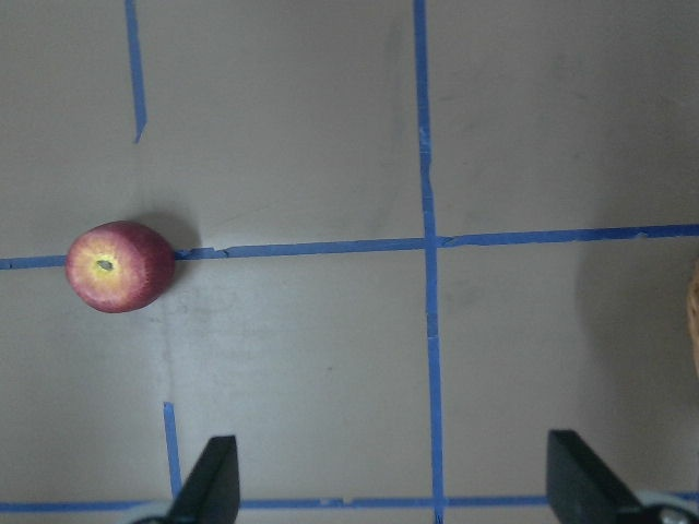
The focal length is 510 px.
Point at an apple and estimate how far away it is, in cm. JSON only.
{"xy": [120, 264], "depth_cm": 39.1}
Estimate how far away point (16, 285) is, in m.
0.465
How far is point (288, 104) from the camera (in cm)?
42.8
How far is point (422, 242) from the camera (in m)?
0.436
